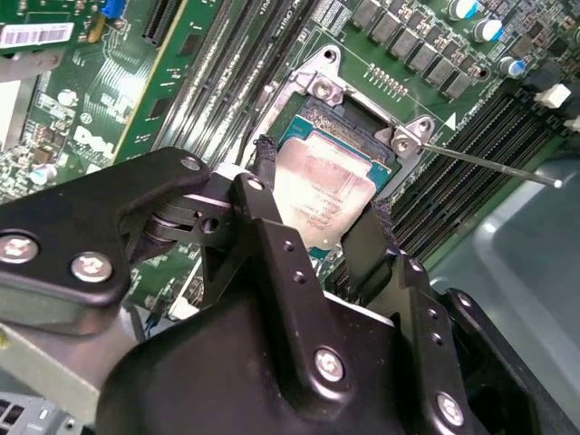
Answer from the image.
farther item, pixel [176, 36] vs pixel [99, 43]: Pixel [99, 43].
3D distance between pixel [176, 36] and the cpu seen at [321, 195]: 8 cm.
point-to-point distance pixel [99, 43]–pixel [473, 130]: 17 cm.
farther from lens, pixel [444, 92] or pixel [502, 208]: Pixel [502, 208].
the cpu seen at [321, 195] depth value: 15 cm.
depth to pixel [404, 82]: 16 cm.
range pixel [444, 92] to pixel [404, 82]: 2 cm.
